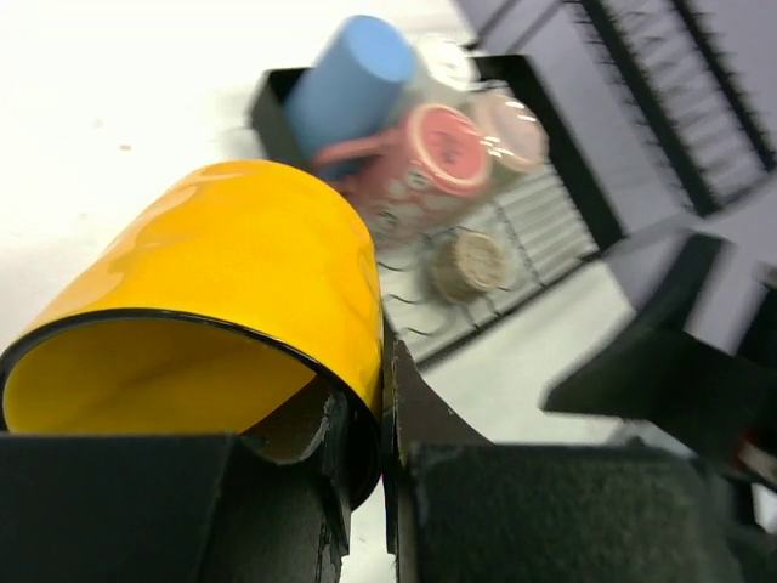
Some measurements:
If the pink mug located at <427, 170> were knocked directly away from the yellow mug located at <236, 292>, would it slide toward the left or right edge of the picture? Right
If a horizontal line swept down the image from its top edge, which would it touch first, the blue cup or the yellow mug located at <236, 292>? The blue cup
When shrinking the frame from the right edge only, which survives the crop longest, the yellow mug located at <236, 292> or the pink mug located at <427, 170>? The yellow mug
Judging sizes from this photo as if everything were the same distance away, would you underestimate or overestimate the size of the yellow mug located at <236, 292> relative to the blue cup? Overestimate
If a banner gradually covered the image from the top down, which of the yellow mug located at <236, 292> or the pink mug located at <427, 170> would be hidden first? The pink mug
